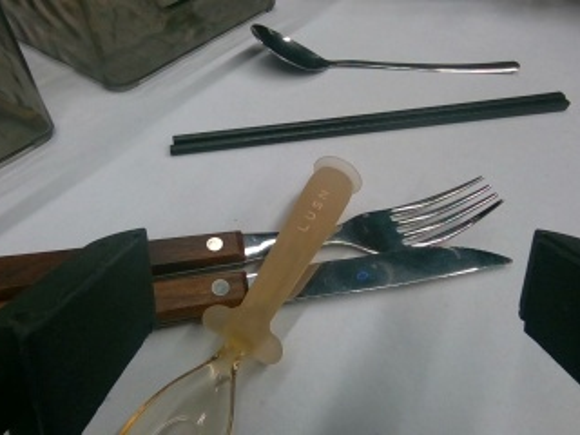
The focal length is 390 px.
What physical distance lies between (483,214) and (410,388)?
3.51 inches

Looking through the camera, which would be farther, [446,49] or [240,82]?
[446,49]

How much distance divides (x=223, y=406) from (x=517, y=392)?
9.7 cm

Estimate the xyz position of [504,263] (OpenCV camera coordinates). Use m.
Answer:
(0.088, 0.019, 0.159)

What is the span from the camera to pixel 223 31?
25.4cm

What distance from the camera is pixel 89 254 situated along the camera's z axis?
2.99 inches

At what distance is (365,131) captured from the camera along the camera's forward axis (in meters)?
0.208

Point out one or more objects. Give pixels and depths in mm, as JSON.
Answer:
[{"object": "wooden-handled fork", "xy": [425, 212], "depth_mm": 176}, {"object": "translucent amber plastic spoon", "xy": [298, 245], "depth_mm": 138}]

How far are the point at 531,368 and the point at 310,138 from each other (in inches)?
5.38

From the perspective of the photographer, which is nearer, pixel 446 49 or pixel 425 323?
pixel 425 323

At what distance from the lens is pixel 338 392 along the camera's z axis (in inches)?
4.91

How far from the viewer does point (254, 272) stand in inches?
5.59

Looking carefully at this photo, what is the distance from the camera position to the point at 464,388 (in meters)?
0.128

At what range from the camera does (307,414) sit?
12.0 centimetres

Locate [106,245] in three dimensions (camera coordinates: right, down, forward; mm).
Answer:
(-36, 6, 79)

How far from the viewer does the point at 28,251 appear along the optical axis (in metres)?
0.148

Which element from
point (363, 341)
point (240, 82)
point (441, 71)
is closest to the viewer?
point (363, 341)

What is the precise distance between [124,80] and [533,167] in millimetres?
220
